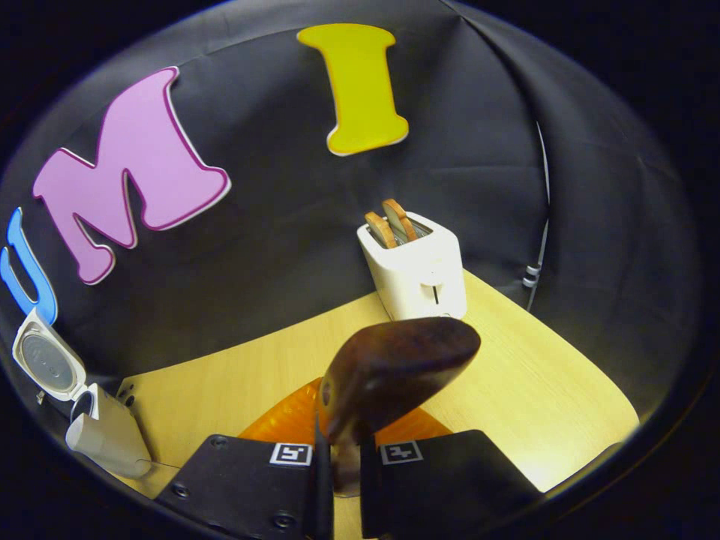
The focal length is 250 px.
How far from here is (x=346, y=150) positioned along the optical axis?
1.139 feet

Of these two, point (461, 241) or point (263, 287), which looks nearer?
point (263, 287)

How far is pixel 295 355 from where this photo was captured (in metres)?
0.419

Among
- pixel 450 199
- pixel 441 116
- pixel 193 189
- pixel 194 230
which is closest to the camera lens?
pixel 193 189

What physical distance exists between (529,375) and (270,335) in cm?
50.0

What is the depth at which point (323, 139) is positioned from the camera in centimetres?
31.9

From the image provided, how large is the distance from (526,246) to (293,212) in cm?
54.3

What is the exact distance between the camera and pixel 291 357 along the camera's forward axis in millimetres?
418

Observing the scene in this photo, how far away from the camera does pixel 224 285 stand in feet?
1.267

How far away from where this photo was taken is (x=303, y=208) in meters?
0.375

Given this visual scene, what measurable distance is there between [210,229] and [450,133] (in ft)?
1.534

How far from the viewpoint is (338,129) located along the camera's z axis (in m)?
0.317

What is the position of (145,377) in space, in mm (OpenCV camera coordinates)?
(-613, 356, 420)

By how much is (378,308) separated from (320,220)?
224 millimetres

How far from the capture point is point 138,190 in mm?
214

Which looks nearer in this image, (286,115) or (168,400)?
(286,115)

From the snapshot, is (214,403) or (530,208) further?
(530,208)

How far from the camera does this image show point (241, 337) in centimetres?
47.3

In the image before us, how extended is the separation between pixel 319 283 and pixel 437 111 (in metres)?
0.451

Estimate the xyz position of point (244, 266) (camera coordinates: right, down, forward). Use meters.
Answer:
(-0.199, -0.008, 0.384)

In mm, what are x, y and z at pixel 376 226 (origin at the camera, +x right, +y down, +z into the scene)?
(25, -74, 361)

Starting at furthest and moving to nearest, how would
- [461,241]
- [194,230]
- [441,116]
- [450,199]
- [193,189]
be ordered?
[461,241] → [450,199] → [441,116] → [194,230] → [193,189]

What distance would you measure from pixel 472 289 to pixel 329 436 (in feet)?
1.391
